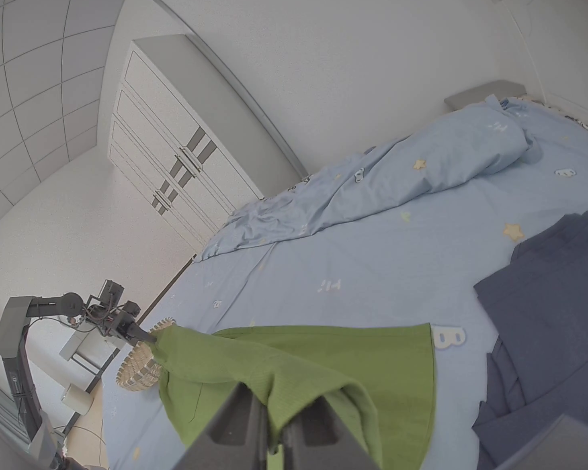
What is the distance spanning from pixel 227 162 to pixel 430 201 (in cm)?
127.1

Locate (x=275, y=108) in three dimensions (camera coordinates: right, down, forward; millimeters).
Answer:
(-122, -991, 1503)

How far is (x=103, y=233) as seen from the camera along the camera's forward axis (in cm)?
259.1

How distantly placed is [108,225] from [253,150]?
3.050 metres

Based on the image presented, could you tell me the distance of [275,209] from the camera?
0.913 meters

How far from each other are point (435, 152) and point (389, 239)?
0.260 metres

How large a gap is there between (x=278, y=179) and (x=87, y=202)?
3428 mm

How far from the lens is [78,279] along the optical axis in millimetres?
2155

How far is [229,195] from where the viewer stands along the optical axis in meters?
1.567

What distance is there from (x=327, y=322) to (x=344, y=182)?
0.452 m

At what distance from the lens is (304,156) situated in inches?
67.22

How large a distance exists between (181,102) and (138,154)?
3.118ft

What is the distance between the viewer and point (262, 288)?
1.810ft

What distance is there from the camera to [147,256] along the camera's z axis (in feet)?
9.996

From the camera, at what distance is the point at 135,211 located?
302.6 centimetres

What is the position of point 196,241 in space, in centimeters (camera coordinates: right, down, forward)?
(-115.4, 6.3, 230.8)

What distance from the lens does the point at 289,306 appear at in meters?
0.429

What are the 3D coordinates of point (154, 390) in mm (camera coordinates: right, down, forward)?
(-388, 436, 405)

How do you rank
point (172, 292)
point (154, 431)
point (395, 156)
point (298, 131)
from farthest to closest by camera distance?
point (298, 131)
point (172, 292)
point (395, 156)
point (154, 431)

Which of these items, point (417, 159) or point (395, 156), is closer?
point (417, 159)

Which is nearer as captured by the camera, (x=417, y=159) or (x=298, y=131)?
(x=417, y=159)

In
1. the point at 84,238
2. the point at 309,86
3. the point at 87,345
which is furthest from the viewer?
the point at 84,238

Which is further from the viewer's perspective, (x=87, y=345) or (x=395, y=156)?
(x=87, y=345)
